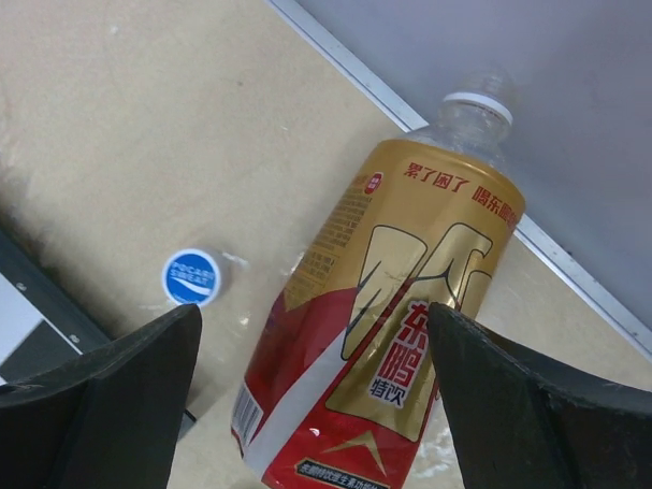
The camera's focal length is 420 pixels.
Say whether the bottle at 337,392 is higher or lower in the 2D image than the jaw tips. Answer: The bottle at 337,392 is lower in the 2D image.
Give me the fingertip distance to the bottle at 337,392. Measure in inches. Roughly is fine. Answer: The bottle at 337,392 lies roughly 1 inch from the fingertips.
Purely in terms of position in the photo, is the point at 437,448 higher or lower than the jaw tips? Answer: The point at 437,448 is lower in the photo.
